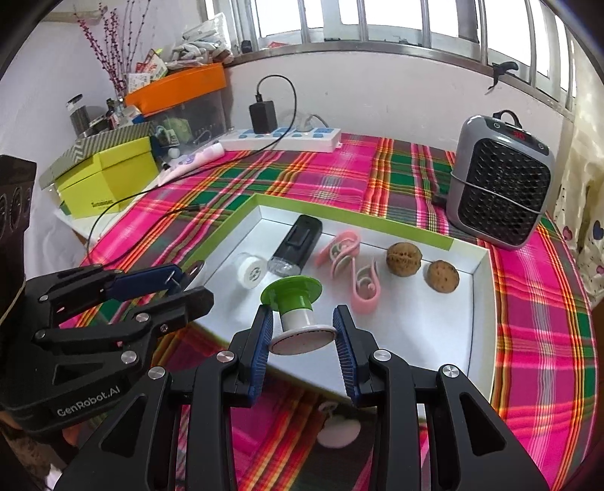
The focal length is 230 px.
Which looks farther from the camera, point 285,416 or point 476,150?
point 476,150

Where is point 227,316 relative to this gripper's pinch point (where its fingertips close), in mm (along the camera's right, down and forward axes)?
(-61, 15, 50)

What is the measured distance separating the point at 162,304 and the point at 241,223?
5.49 inches

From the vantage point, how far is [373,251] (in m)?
0.209

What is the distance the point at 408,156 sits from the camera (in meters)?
0.356

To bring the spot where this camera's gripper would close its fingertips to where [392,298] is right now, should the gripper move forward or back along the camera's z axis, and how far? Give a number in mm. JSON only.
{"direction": "forward", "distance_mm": 45}

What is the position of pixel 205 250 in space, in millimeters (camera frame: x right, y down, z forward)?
(-84, -2, 195)

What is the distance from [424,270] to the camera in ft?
0.614

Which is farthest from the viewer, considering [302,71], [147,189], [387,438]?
[302,71]

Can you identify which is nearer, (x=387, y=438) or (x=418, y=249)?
(x=387, y=438)

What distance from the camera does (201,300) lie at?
124 millimetres

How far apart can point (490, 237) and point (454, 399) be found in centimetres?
21.6

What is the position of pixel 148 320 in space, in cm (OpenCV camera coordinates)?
(-7.2, 3.2, 8.9)

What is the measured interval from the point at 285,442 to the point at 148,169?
1.724 ft

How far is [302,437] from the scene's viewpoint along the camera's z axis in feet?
0.369

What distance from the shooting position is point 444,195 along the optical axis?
25.8cm

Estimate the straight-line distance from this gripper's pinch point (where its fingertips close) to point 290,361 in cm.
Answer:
4.5

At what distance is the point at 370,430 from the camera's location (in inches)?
4.32

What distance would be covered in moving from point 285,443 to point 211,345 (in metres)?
0.094

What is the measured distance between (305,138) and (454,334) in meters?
0.369

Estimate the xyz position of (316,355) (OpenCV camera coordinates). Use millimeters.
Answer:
(11, 71, 151)

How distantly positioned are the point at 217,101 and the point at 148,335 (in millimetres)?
625

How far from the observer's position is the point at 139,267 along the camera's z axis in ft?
0.768

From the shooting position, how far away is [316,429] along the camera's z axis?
0.116m

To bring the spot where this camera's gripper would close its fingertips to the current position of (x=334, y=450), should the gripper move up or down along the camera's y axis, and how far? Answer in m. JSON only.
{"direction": "down", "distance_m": 0.086}

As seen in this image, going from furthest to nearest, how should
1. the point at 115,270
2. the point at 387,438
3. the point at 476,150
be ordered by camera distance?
1. the point at 476,150
2. the point at 115,270
3. the point at 387,438

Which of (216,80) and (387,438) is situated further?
(216,80)
